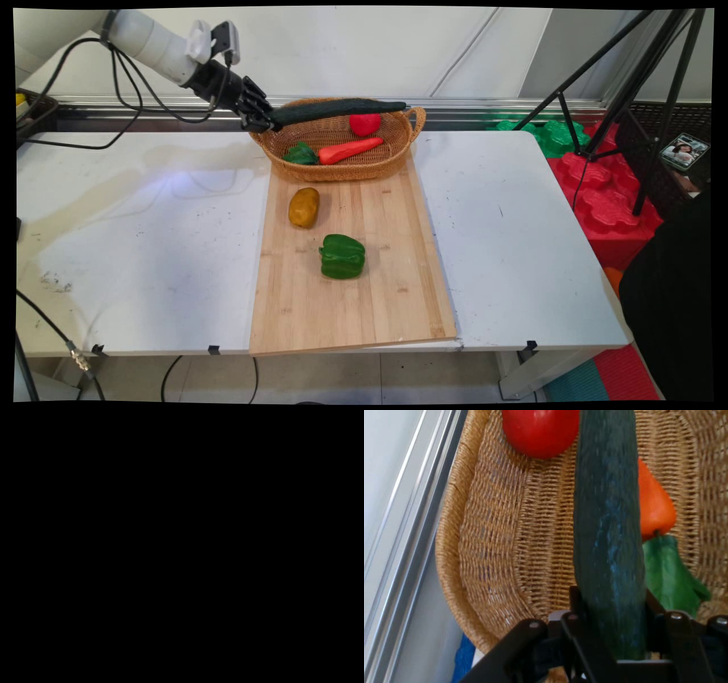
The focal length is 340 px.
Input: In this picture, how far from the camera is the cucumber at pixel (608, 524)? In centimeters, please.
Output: Close to 14.8 centimetres.
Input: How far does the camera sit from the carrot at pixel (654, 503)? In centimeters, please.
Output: 29.1 centimetres, roughly.
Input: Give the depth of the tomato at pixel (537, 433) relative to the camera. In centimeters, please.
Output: Maybe 33.3 centimetres.
